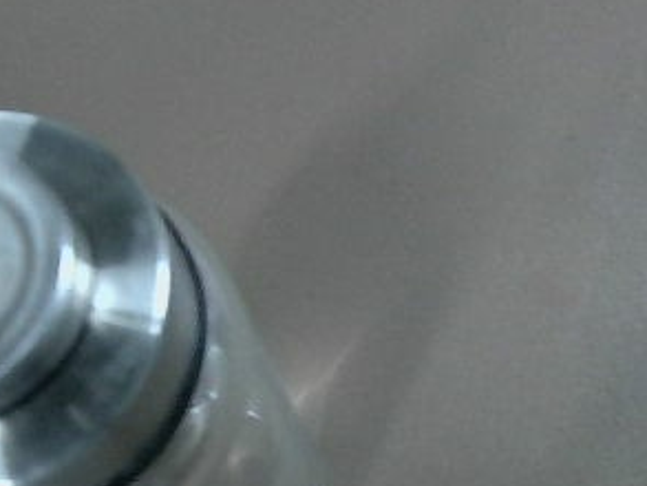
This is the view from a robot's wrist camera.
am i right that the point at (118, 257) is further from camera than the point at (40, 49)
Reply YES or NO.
NO.
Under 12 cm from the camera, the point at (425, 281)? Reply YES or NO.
NO.
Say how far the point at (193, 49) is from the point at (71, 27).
4.2 cm.
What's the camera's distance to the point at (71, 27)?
34.4 cm.
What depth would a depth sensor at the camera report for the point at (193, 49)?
33.5 cm.
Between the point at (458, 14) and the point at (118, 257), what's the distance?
22.9 cm.
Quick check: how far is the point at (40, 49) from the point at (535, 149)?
16.2 cm.
